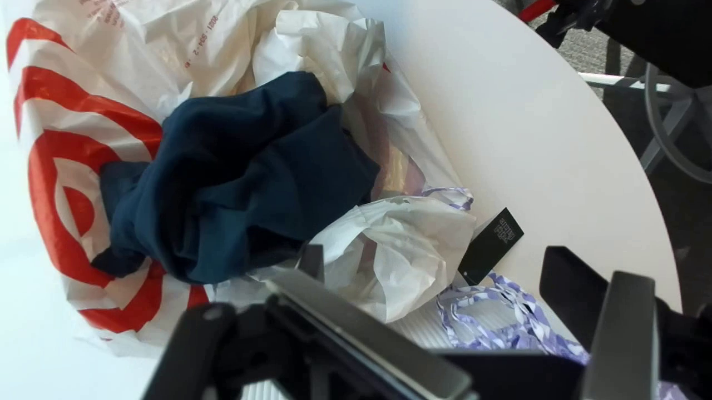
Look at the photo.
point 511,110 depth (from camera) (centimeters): 45
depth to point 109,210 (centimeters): 31
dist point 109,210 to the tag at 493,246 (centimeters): 37
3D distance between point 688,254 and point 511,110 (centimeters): 135
